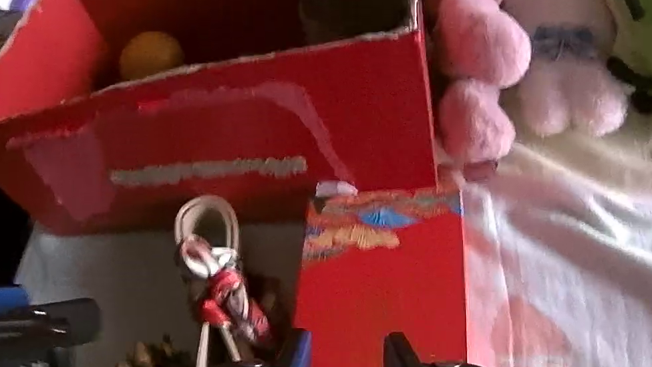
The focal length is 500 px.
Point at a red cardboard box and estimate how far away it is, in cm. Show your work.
Location: (381, 257)
Opposite edges: (295, 312), (466, 328)
Size in pixels = sqrt((466 - 295)**2 + (328 - 312)**2) = 172 px
Physical size ~ 7.0 cm
Distance from the camera = focal length * physical size / size in pixels = 500 * 7.0 / 172 = 20.3 cm
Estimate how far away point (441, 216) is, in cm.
21.5
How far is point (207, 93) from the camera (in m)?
0.192
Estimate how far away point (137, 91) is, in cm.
19.0
